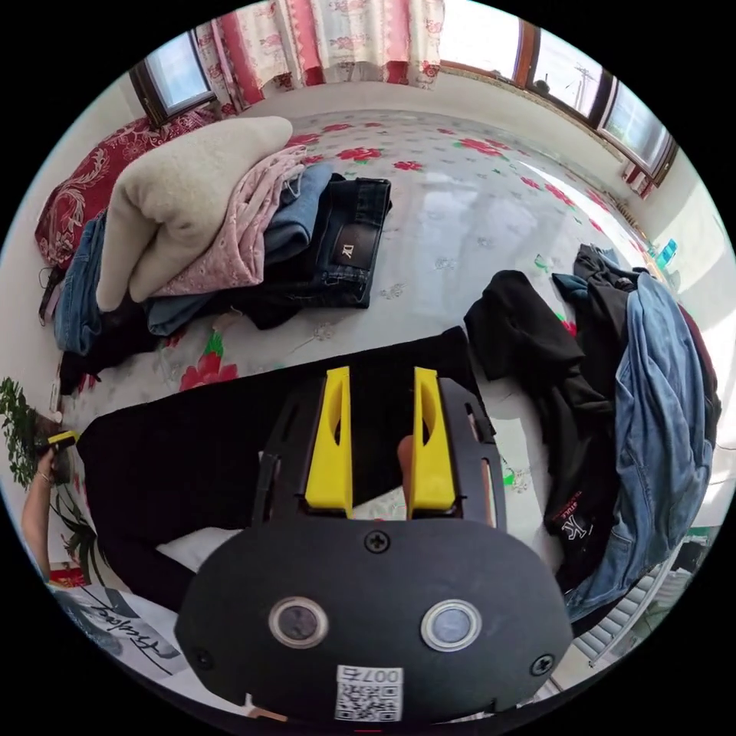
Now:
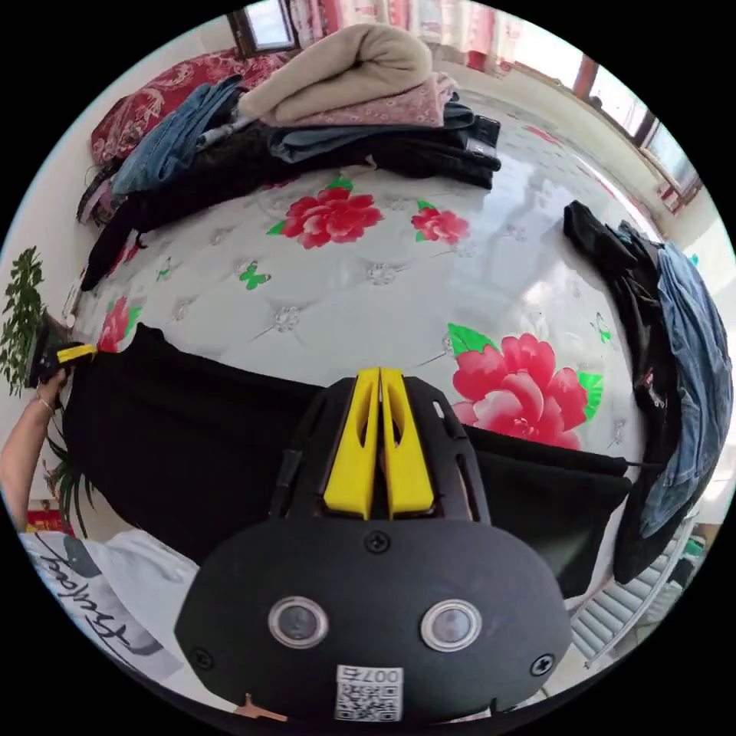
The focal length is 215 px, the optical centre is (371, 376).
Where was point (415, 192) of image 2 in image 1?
[274, 353]
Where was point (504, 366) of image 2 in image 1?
hidden
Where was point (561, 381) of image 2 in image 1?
hidden
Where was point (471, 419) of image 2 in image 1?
hidden
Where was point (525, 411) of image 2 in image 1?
hidden
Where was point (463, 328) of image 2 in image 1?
hidden
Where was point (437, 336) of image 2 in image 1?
hidden
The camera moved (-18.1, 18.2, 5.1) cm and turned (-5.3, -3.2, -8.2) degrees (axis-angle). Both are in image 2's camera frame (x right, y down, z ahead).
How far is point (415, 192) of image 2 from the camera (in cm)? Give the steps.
In image 1: (274, 353)
Lens distortion: too large to triangulate
Estimated depth ≈ 24.1 cm
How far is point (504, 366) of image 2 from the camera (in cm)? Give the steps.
In image 1: hidden, so can't triangulate
Estimated depth ≈ 19.0 cm
